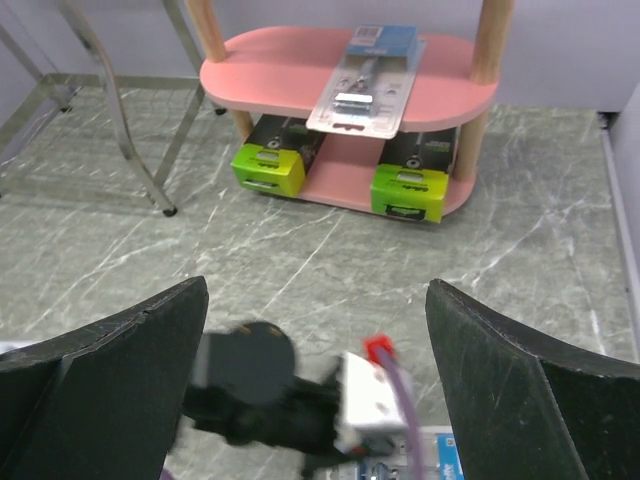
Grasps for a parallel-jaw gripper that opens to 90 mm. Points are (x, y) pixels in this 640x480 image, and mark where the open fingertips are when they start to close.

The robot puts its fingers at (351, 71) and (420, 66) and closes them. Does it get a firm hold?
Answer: Yes

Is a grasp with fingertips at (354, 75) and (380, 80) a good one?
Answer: Yes

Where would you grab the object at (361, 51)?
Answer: [[342, 64], [413, 69]]

